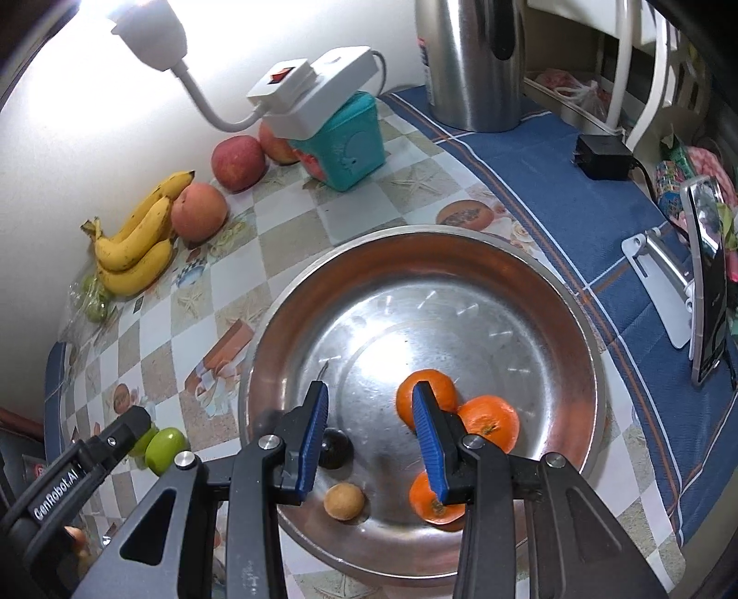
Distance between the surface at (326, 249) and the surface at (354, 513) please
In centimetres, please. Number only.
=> 21
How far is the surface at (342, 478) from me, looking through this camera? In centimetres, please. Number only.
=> 17
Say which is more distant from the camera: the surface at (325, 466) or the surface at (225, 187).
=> surface at (225, 187)
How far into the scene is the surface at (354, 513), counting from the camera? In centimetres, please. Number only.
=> 14
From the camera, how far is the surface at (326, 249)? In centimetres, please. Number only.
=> 24
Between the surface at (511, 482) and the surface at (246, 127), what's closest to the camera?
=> surface at (511, 482)
